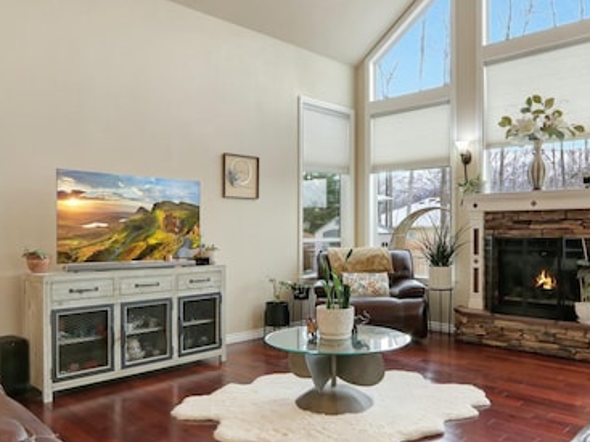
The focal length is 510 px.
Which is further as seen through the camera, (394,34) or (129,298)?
(394,34)

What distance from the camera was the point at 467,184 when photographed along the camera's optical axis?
18.9 feet

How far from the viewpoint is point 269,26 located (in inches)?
235

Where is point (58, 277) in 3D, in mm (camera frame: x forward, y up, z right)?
(3887, -425, -1738)

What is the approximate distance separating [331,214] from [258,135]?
1567 millimetres

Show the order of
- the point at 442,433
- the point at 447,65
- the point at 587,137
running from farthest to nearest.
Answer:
the point at 447,65 > the point at 587,137 > the point at 442,433

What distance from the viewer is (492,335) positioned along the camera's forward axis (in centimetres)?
533

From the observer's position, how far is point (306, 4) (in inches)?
232

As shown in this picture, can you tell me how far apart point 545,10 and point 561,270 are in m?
2.80

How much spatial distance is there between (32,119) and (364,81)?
422 centimetres

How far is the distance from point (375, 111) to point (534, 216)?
8.52 ft

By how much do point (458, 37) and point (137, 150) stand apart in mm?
3899

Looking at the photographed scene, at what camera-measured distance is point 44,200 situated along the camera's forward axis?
14.4 feet

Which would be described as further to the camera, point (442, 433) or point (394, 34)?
point (394, 34)

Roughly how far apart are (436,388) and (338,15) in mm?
4461

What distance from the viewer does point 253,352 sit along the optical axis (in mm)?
5184

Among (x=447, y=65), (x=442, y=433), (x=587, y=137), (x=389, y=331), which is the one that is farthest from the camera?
(x=447, y=65)

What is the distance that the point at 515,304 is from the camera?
5519 millimetres

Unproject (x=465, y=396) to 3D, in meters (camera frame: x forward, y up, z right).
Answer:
(3.60, -1.28, 1.24)

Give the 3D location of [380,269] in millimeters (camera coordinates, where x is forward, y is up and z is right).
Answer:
(6027, -581, 1024)

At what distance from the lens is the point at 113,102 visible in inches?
191

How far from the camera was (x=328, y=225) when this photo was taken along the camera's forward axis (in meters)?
6.84

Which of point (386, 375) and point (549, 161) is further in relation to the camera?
point (549, 161)
